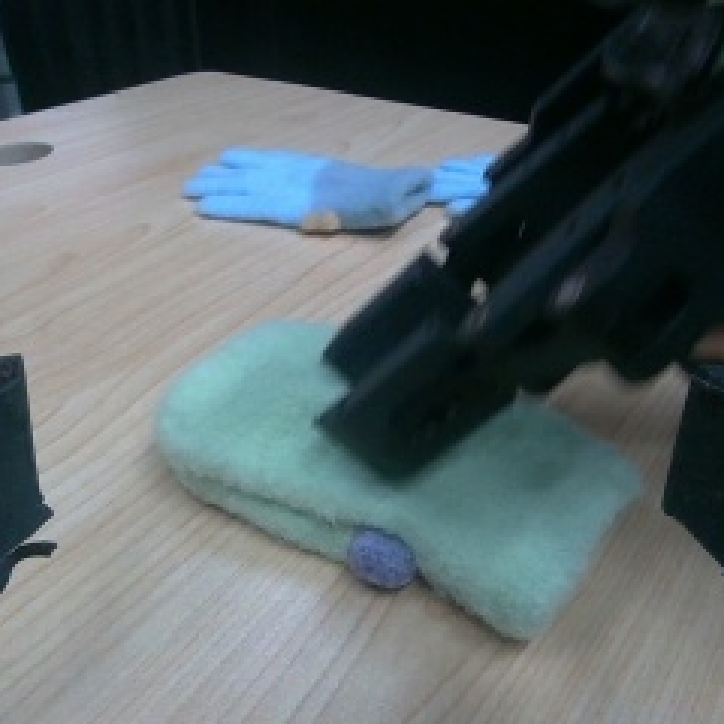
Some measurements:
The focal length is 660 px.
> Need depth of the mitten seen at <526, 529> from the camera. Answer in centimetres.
14.2cm
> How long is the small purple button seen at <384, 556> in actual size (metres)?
0.016m
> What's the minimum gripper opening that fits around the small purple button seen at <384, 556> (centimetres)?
1.1cm
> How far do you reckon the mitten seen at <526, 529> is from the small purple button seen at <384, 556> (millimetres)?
31mm
